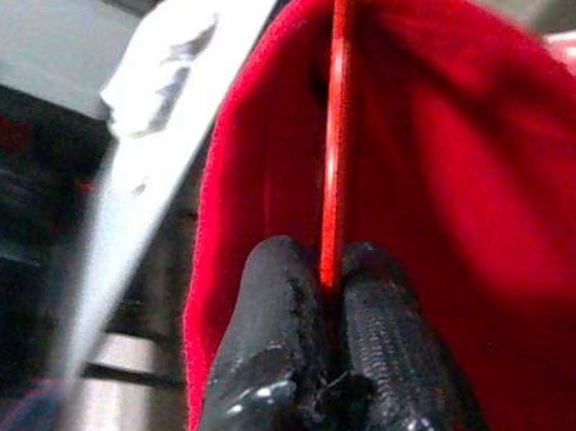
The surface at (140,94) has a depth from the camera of 0.83 m.
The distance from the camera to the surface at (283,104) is 0.11 m.
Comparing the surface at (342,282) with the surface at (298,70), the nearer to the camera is the surface at (342,282).
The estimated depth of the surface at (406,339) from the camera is 0.06 m.
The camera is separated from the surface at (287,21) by 0.10 m.
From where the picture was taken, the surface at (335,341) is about 0.07 m away.
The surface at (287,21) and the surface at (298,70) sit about 0.01 m from each other.
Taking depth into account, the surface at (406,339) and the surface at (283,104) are 0.06 m apart.
